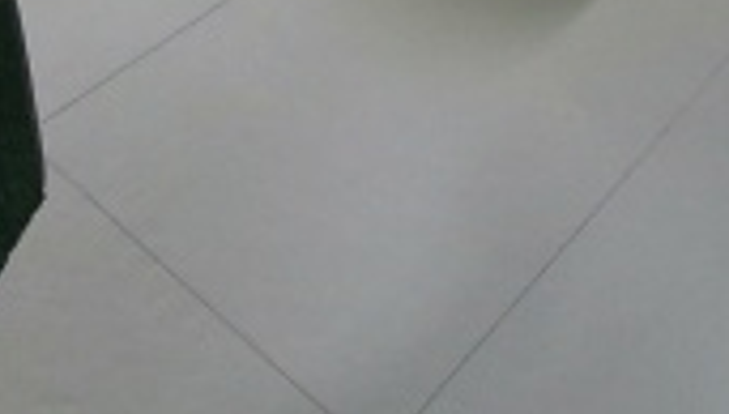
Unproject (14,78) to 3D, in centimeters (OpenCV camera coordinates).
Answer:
(-3.5, -1.3, 9.1)

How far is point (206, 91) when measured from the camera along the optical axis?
0.601 ft

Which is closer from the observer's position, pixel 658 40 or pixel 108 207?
pixel 108 207

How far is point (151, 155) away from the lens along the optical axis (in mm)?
173

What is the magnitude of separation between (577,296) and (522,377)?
19 mm

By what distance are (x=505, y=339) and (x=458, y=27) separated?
0.07m

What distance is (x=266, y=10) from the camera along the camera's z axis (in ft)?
0.65

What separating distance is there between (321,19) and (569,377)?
3.61 inches

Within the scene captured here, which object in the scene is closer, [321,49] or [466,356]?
[466,356]

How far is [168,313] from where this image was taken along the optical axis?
155 mm

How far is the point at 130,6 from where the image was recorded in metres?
0.20

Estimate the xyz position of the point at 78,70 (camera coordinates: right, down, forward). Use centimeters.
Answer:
(-5.7, -2.8, 18.4)

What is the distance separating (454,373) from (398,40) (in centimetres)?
7.6

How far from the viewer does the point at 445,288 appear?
161mm

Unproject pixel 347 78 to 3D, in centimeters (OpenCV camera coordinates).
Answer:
(-0.3, -2.6, 18.8)

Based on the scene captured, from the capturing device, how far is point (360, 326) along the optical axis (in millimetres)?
156

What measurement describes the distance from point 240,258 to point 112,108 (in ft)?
0.14

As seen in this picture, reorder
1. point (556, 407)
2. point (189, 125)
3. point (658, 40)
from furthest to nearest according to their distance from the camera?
point (658, 40)
point (189, 125)
point (556, 407)

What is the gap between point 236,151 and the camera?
0.17 metres

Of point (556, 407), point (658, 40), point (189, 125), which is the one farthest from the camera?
point (658, 40)

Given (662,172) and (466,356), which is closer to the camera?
(466,356)

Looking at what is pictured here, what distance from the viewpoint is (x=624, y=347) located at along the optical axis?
15.6 centimetres
